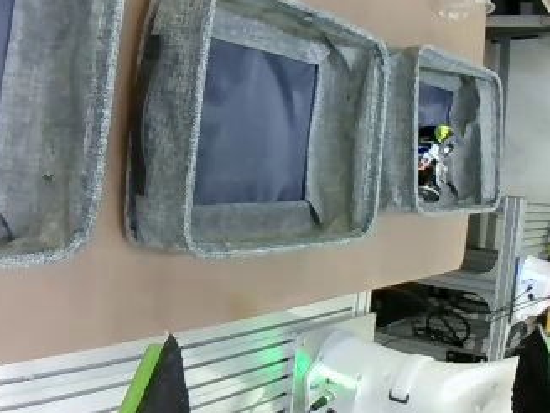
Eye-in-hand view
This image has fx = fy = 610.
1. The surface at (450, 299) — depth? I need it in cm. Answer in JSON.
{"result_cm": 224}
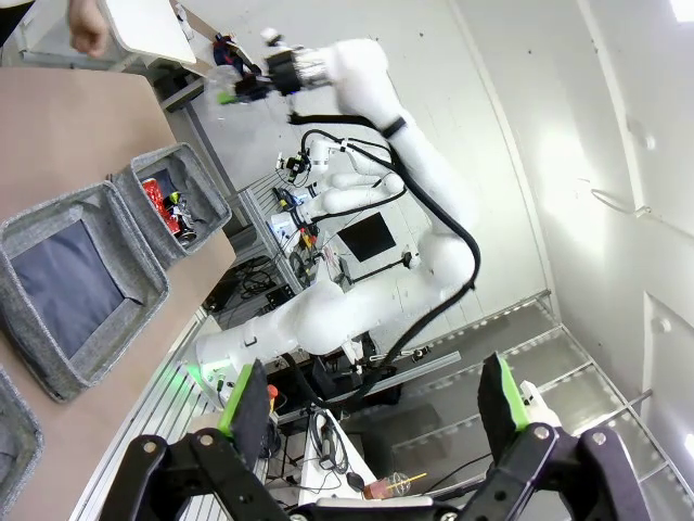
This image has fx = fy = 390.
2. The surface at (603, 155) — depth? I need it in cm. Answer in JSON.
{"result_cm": 220}
